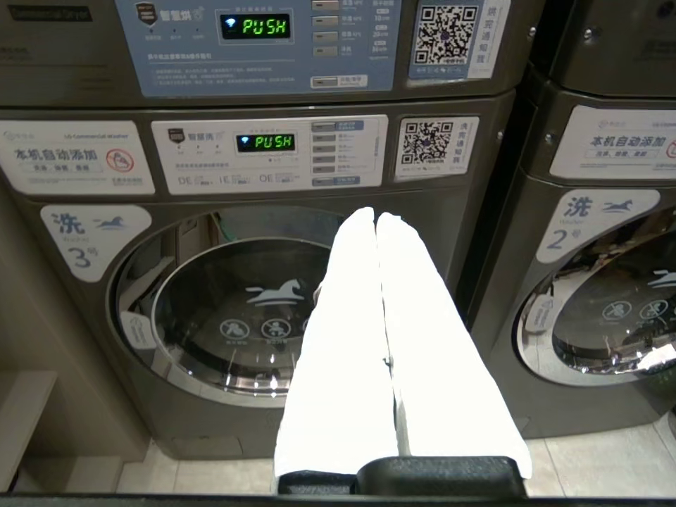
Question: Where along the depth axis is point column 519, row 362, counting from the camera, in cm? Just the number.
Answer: 98.1

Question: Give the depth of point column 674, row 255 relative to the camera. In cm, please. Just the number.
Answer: 80.4

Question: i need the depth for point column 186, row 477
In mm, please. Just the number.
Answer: 1176

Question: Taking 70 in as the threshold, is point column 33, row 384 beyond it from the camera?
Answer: no

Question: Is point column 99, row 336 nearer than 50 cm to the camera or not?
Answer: no

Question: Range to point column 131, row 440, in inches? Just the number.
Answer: 44.0

